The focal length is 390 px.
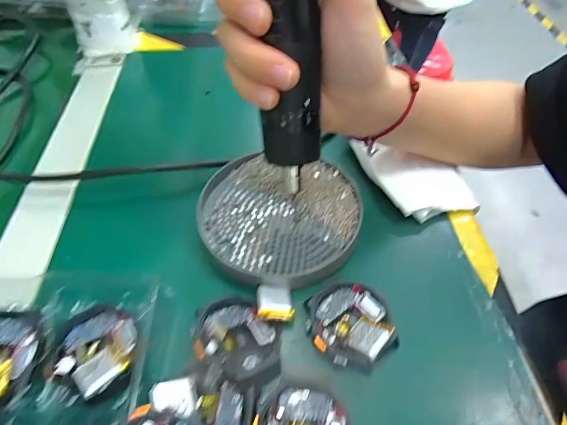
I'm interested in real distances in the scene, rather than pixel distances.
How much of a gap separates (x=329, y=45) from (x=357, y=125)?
56 mm

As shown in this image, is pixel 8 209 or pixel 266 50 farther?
pixel 8 209

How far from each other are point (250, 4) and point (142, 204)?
0.652 ft

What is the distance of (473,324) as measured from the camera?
31.8cm

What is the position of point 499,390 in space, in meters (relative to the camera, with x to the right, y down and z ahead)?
(0.164, 0.135, 0.296)

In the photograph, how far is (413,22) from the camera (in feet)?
2.590

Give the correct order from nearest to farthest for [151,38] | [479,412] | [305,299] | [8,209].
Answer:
1. [305,299]
2. [479,412]
3. [8,209]
4. [151,38]

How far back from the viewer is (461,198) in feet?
0.971

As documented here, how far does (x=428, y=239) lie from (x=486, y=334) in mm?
86

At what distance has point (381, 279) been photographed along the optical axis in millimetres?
339

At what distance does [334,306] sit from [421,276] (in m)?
0.126

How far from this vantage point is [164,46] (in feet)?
1.487

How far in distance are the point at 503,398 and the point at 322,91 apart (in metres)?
0.262

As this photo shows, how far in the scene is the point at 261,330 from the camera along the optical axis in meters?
0.232

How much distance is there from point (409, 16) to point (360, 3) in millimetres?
696

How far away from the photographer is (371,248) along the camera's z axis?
0.339 metres

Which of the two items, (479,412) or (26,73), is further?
(26,73)

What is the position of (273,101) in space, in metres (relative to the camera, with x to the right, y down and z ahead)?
(-0.005, -0.055, 0.195)

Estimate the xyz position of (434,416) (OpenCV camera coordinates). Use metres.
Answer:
(0.115, 0.156, 0.300)

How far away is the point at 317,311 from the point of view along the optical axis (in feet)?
0.787

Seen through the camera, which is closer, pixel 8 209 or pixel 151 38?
pixel 8 209

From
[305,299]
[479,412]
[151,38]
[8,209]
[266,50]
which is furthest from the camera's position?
[151,38]

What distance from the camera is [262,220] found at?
281 millimetres
